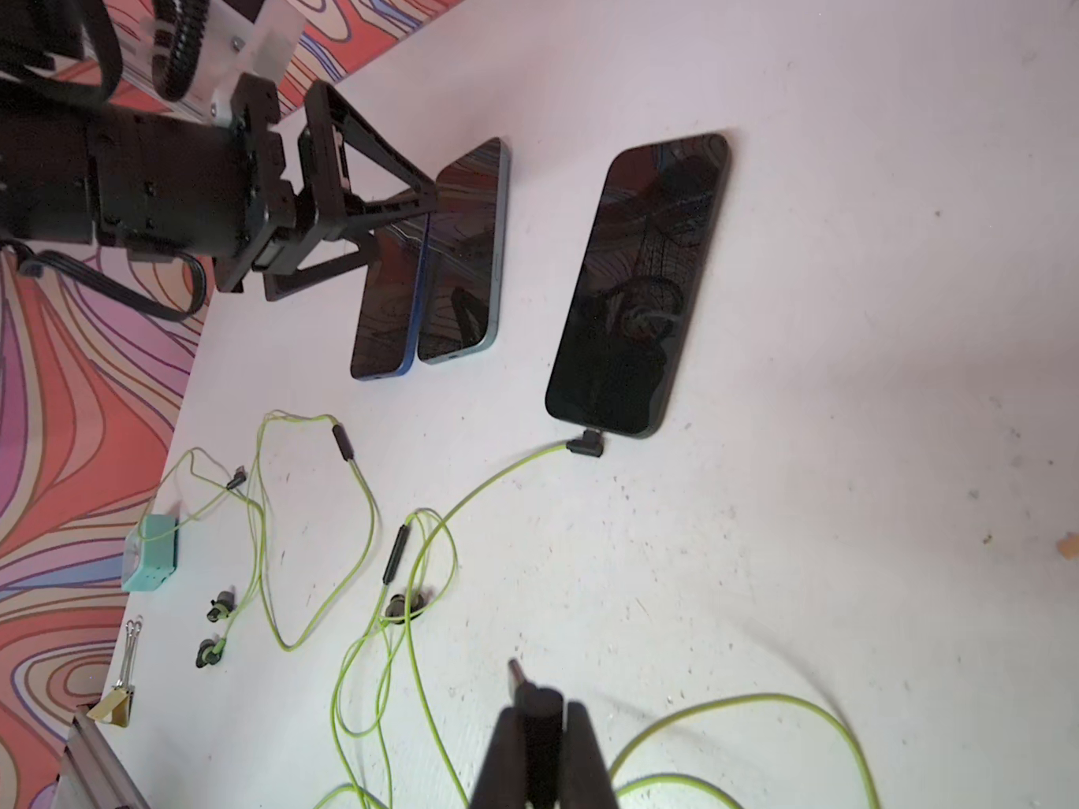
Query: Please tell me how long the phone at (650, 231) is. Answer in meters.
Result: 0.153 meters
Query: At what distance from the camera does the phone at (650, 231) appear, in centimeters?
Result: 28.3 centimeters
